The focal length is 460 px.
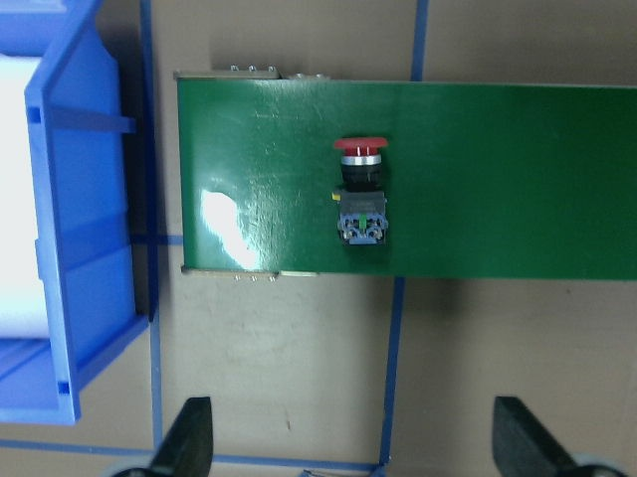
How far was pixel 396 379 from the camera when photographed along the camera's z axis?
1.526ft

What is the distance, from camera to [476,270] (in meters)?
0.37

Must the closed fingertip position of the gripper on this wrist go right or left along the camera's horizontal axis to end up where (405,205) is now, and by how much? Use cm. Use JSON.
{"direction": "right", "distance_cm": 5.4}

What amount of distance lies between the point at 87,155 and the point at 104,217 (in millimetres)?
57

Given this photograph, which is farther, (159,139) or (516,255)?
(159,139)

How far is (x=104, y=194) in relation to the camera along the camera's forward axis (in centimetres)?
38.9

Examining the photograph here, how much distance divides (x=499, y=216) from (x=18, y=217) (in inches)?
16.34

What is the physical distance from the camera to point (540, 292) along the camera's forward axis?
44.2cm

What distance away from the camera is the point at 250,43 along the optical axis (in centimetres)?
40.6

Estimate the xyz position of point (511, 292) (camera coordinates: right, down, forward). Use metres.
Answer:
(0.182, 0.050, 0.443)

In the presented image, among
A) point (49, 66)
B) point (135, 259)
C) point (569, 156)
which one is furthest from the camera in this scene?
point (135, 259)

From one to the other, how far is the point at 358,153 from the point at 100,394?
1.215 ft

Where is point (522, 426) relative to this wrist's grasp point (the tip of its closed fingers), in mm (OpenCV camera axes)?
(42, -7, -35)

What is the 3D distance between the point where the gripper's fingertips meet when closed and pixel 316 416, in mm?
341

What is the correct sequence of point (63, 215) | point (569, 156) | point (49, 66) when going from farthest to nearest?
point (569, 156), point (63, 215), point (49, 66)

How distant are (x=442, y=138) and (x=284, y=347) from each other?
0.828 feet

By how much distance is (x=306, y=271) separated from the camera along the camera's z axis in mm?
374

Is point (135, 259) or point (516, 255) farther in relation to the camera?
point (135, 259)

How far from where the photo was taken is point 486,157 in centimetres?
35.2

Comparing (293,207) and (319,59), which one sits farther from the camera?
(319,59)

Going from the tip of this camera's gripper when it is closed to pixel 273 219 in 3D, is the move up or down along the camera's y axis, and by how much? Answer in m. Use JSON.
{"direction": "up", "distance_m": 0.074}

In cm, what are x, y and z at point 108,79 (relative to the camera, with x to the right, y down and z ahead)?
(-18.0, -13.7, 39.0)

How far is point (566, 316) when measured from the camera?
1.462ft

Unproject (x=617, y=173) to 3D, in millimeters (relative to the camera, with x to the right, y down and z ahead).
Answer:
(226, -51, 351)

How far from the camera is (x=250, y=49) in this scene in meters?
0.41

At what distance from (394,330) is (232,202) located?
206mm

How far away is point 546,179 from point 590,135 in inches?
1.73
